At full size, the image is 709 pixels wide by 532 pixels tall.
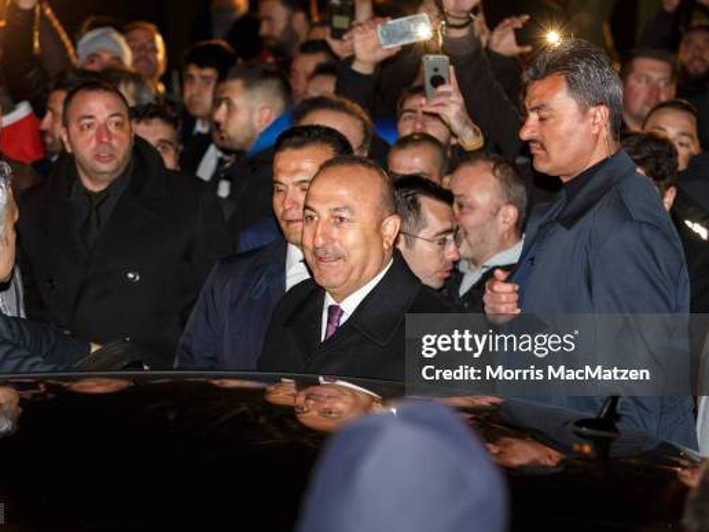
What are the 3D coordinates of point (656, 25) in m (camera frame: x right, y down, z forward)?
(2.41, -1.92, 11.05)

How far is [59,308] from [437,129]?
2.58 meters

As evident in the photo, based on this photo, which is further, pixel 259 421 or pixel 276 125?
pixel 276 125

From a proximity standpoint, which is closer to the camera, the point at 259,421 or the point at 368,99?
the point at 259,421

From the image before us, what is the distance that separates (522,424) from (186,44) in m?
13.2

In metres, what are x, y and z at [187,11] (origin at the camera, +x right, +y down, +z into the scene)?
(-1.90, -2.89, 15.66)

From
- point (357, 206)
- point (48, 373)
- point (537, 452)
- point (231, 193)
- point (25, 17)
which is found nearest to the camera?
point (537, 452)

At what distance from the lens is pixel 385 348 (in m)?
4.60

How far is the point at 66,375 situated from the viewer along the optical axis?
3.18 meters

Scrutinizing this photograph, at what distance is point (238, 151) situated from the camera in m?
8.18

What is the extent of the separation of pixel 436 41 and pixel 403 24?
24 centimetres

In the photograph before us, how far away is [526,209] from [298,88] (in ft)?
12.0

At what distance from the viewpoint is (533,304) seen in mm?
4535

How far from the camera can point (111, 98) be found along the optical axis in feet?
22.4

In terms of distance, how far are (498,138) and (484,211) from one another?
3.43ft

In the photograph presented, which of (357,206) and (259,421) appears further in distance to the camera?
(357,206)

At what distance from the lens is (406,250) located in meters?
6.04

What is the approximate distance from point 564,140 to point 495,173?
1.96m

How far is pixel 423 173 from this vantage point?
7.08 meters

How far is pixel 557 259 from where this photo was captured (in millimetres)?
4489

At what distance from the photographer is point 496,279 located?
4650mm

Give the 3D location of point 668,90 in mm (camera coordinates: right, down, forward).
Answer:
(2081, -1166, 9172)

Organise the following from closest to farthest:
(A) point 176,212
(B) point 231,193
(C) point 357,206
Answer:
(C) point 357,206 → (A) point 176,212 → (B) point 231,193
